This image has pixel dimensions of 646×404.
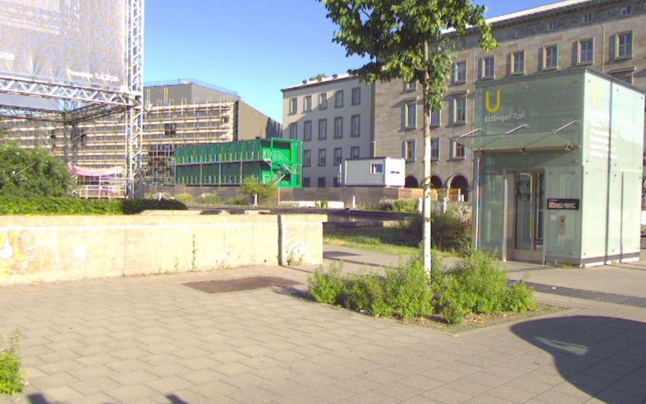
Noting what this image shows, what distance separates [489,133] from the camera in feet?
45.4

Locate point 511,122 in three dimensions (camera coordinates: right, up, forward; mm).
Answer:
(4483, 1820, 14582)

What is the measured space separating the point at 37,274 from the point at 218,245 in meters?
2.99

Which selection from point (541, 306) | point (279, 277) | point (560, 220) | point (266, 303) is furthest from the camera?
point (560, 220)

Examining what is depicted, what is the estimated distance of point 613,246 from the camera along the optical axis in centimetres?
1424

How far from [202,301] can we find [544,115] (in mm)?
9684

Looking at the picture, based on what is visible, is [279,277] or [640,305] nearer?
[640,305]

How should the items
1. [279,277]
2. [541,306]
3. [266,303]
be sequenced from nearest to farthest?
[266,303] → [541,306] → [279,277]

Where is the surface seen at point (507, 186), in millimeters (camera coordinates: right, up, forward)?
(4419, 343, 14734)

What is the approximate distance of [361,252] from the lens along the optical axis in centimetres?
1432

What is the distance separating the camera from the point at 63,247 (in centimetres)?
881

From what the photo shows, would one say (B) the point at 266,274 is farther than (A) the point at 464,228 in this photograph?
No

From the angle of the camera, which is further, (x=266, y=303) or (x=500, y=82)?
(x=500, y=82)

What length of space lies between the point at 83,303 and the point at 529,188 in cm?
1169

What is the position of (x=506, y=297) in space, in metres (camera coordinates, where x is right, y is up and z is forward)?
(2.36, -1.18, 7.87)

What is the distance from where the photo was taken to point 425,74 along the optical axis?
8.42m

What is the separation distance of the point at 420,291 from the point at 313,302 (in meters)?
1.37

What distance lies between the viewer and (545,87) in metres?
14.0

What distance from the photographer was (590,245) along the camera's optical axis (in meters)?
13.5

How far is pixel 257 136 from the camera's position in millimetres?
76732

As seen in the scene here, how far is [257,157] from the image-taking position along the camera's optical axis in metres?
74.4

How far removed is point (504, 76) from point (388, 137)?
62.6 m

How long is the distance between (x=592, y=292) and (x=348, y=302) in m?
4.16
